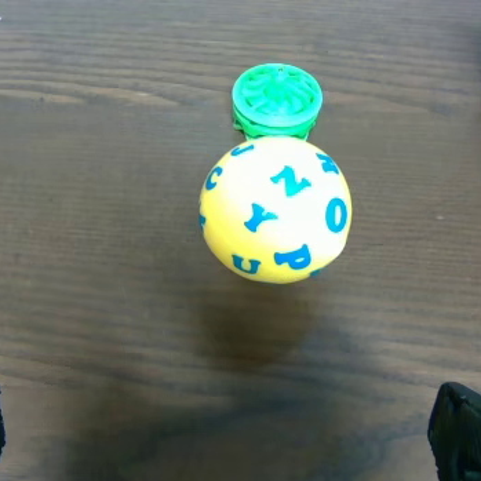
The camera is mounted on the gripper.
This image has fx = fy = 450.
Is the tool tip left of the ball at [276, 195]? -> yes
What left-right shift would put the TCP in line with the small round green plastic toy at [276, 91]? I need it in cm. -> 3.8 cm to the right, approximately.
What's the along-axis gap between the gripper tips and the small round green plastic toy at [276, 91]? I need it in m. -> That'd be 0.201 m.
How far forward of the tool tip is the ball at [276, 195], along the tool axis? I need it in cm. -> Around 8.9 cm forward.
